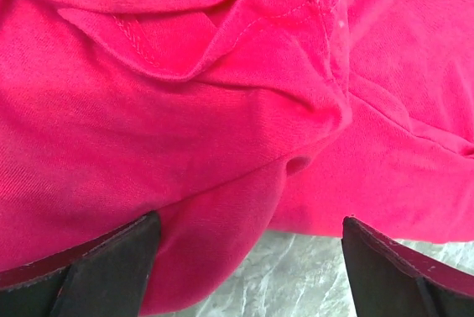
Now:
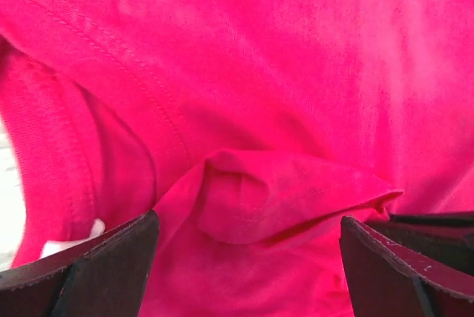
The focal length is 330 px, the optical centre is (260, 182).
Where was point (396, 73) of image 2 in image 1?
out of view
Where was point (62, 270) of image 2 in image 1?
on the gripper
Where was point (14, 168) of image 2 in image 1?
out of view
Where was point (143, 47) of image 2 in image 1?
out of view
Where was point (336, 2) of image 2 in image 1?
out of view
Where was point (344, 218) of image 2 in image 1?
on the gripper
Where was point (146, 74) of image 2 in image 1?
out of view
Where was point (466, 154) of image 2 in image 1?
out of view
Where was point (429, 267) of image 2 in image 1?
on the gripper
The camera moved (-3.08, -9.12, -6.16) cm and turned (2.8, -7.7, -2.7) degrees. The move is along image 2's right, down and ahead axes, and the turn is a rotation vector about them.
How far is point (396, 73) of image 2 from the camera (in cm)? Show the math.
In image 1: out of view, so can't triangulate
Estimated depth ≈ 21.1 cm
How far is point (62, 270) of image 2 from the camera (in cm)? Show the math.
In image 1: it moves with the camera, so can't triangulate
Estimated depth ≈ 8.3 cm
